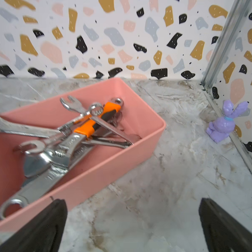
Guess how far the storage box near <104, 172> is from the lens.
19.2 cm.

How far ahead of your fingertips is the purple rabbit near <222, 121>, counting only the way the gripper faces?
18.6 cm.

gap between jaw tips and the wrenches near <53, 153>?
15.6 cm.

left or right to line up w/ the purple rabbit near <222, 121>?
Right.

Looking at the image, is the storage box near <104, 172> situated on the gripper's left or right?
Left.

